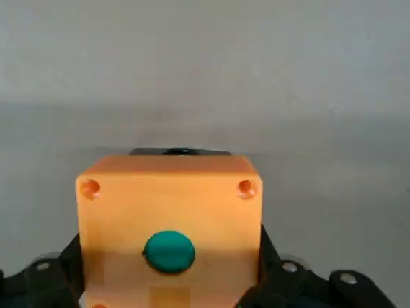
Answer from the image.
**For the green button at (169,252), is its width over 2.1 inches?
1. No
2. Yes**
1

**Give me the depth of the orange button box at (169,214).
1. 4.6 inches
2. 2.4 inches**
1

